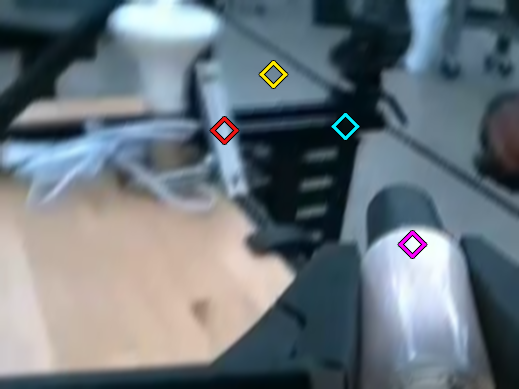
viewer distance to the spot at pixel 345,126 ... 73.7 cm.
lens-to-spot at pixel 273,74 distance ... 283.1 cm.
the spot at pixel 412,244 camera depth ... 9.3 cm.
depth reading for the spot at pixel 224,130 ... 61.5 cm.
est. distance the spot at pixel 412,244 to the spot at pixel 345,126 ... 65.7 cm.
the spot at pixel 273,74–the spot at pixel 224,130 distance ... 228.0 cm.
